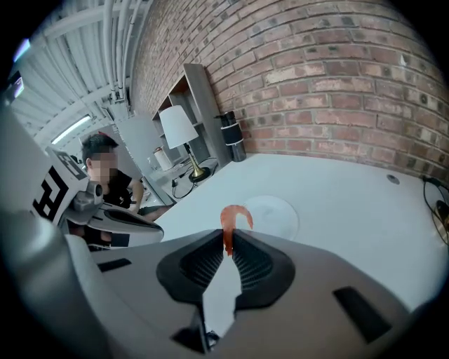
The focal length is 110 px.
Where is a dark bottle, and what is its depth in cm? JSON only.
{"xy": [231, 131], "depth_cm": 46.0}
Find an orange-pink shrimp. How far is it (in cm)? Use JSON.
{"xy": [229, 212], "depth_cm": 12.9}
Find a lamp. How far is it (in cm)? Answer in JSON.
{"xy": [179, 131], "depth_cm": 41.8}
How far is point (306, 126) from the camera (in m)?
0.34
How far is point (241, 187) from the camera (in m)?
0.37
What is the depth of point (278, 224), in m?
0.21
